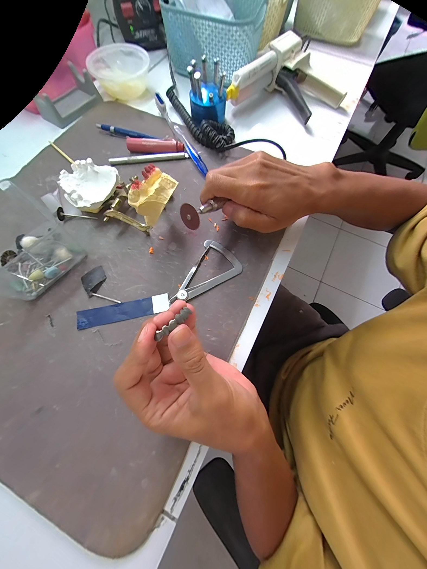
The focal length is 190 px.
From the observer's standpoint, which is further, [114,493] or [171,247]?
[171,247]

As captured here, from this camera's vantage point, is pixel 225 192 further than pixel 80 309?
No

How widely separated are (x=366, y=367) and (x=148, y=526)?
0.289 metres

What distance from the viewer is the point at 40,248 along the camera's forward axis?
0.769 ft

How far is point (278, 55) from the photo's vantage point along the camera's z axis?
324 millimetres

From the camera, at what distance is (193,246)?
0.840ft

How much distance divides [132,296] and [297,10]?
2.303 feet

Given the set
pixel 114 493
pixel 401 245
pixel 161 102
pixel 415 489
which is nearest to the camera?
pixel 415 489

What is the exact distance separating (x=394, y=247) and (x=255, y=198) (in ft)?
0.857

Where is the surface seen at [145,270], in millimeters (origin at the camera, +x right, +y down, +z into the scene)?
(-85, -17, 243)

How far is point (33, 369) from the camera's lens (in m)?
0.204

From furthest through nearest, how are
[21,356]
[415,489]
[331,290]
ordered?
1. [331,290]
2. [21,356]
3. [415,489]

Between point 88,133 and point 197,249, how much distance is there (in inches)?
11.33

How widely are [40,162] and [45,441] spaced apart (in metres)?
0.372

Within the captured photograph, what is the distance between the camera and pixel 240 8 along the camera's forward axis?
1.152ft

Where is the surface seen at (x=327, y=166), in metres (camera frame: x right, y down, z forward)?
(0.130, -0.135, 0.223)

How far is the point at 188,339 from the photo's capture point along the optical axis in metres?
0.132

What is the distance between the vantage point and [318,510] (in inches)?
7.82

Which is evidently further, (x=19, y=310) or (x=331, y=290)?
(x=331, y=290)

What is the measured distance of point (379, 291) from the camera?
94.5 cm

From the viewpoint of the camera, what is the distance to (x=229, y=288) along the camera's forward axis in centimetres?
23.7

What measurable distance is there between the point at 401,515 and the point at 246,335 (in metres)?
0.172

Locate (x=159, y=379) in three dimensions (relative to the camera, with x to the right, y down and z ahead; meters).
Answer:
(-0.043, 0.076, 0.156)
